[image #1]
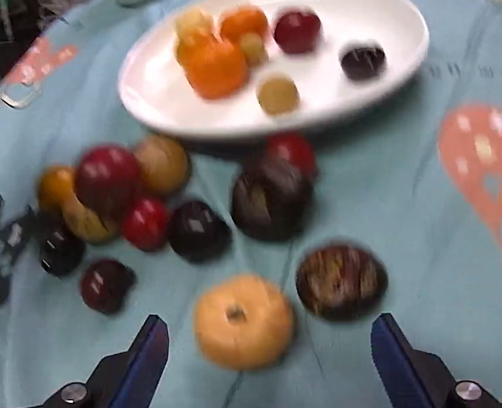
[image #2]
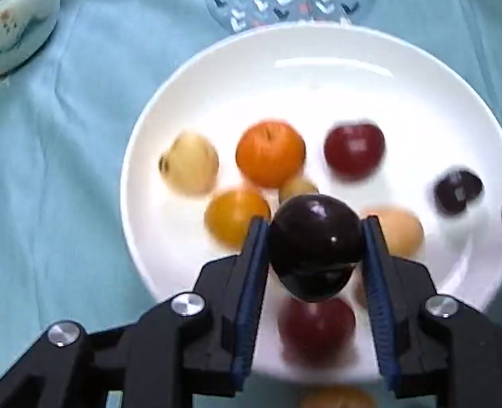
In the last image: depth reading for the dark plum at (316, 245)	109 millimetres.
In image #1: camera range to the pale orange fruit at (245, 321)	145 millimetres.
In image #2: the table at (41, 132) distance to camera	299 millimetres.
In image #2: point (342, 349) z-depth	202 millimetres.
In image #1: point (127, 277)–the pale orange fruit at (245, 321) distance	85 millimetres.
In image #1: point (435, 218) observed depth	178 millimetres.
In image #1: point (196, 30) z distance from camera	275 millimetres.
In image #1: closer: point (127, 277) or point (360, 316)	Point (360, 316).
